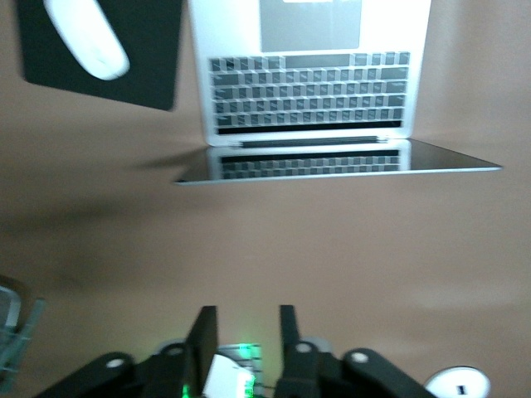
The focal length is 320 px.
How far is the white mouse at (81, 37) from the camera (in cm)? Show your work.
Physical size ≈ 6.0 cm
Endpoints: (67, 46), (108, 23)
Apparent size = √((108 - 67)² + (46 - 23)²) = 47 px
Depth = focal length · physical size / apparent size = 320 · 6.0 / 47 = 40.9 cm
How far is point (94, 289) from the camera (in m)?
0.579
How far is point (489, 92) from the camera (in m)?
0.459
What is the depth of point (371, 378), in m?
0.097
